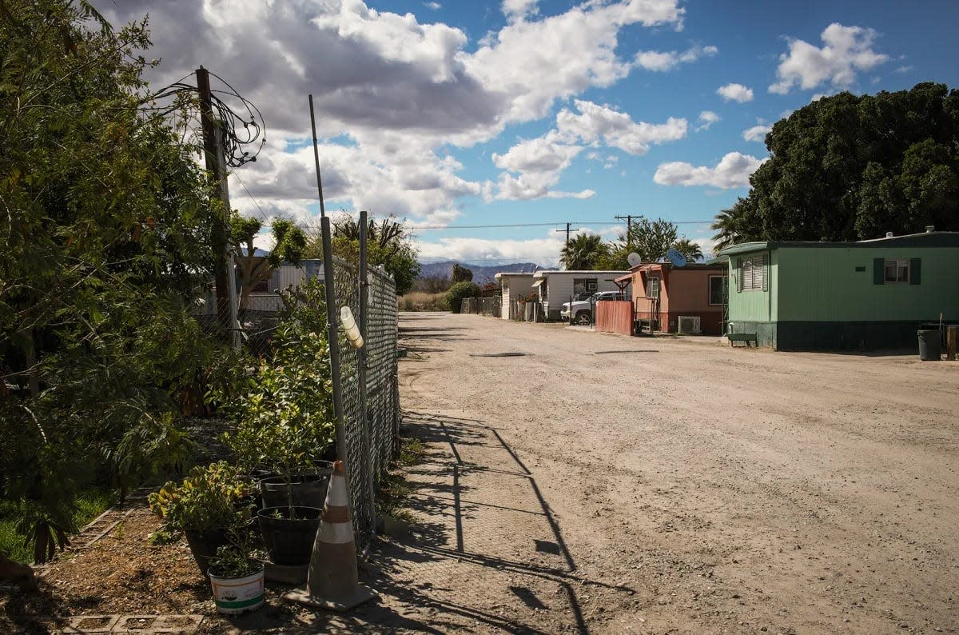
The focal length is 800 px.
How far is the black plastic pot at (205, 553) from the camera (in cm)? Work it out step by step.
Endpoints: (206, 530), (206, 576)
True size ≈ 26.3 cm
Size in the image = 576 - 530 = 46 px
Distance = focal length * true size / size in the image = 800 * 26.3 / 46 = 457.4 cm
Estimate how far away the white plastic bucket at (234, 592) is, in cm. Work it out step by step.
Endpoints: (212, 592), (265, 592)
True size ≈ 27.8 cm
Size in the image = 265 - 212 = 53 px
Distance = focal length * true size / size in the image = 800 * 27.8 / 53 = 419.6 cm
